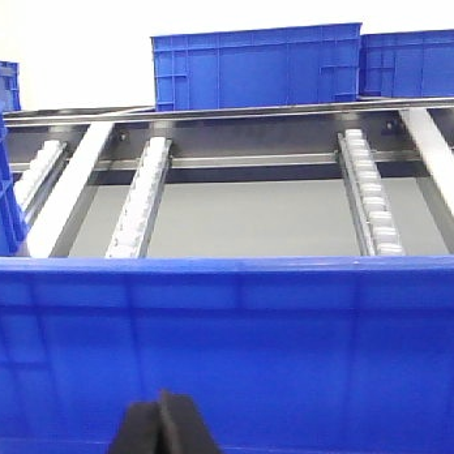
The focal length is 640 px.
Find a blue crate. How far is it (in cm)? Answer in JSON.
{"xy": [303, 64], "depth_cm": 120.9}
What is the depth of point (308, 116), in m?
0.936
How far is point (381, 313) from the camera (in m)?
0.376
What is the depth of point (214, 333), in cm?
40.0
